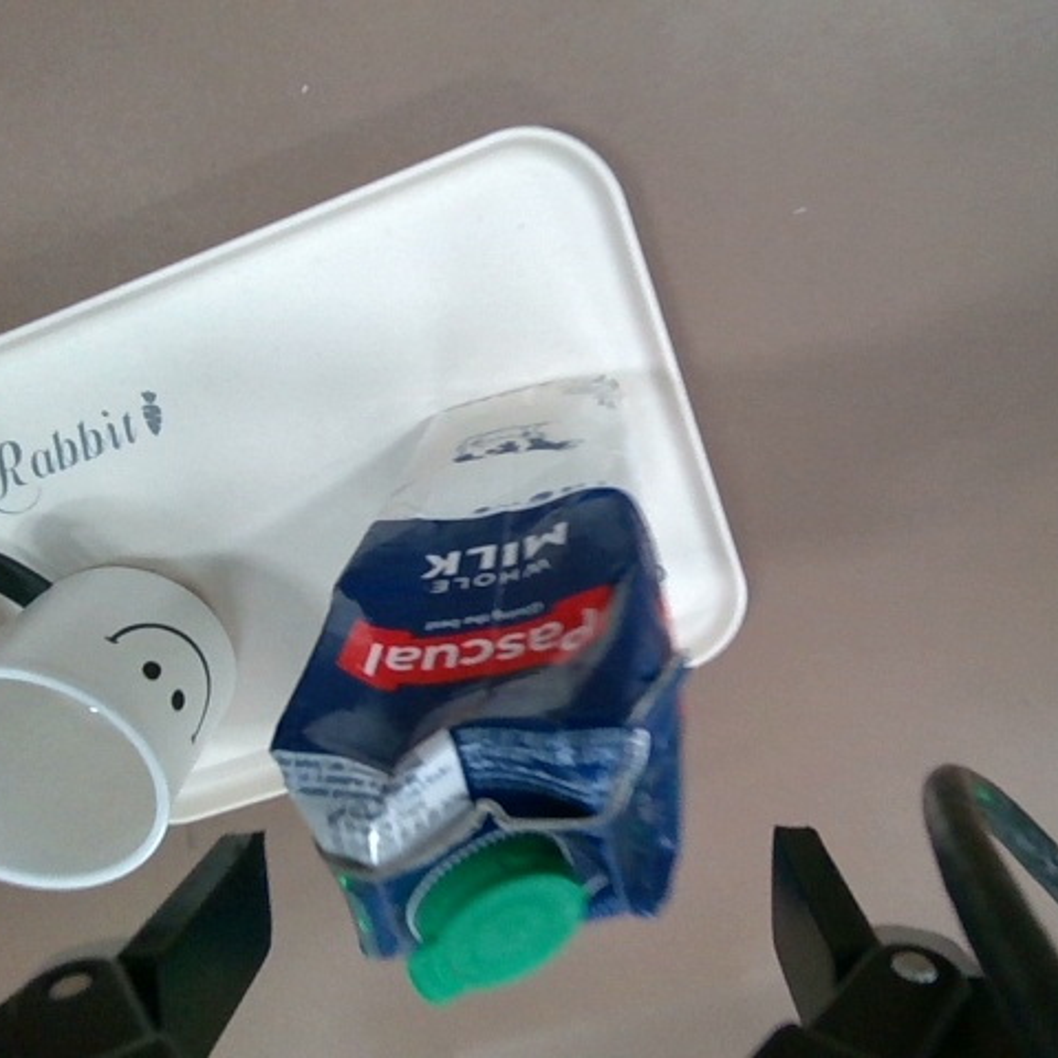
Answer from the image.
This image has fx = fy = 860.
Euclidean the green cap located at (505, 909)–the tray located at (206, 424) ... 0.25 m.
